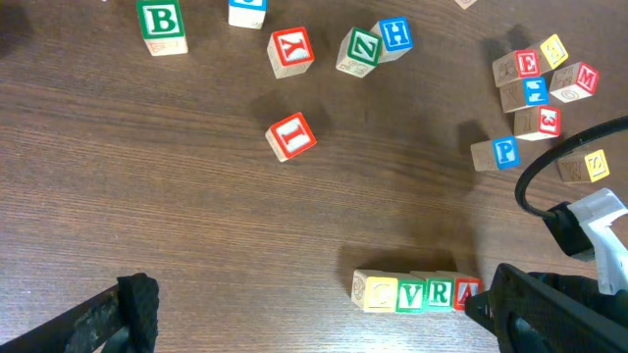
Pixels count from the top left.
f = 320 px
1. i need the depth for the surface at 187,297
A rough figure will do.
26cm
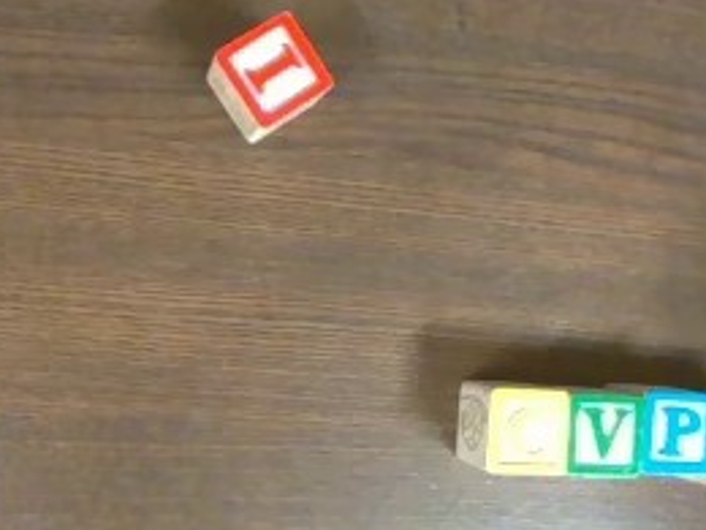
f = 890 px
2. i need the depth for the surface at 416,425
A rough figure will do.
34cm
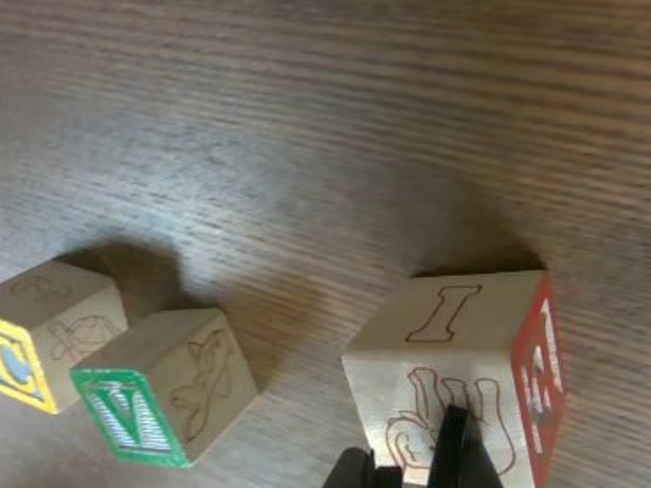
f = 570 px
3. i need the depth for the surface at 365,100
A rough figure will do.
11cm
